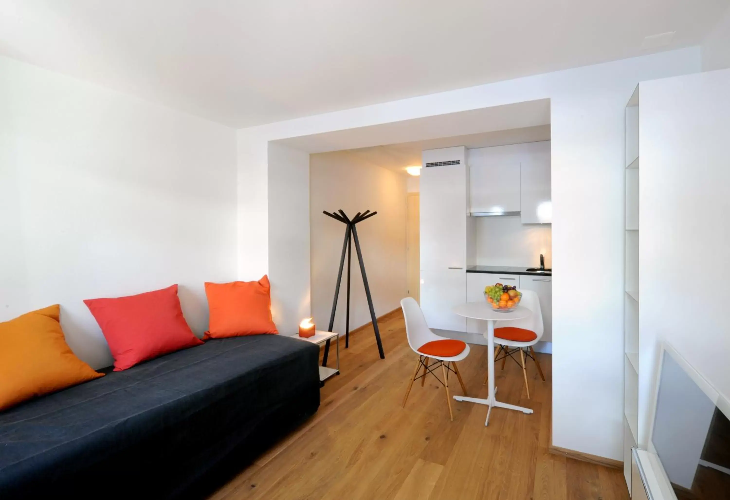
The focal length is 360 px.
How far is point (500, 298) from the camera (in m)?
2.895
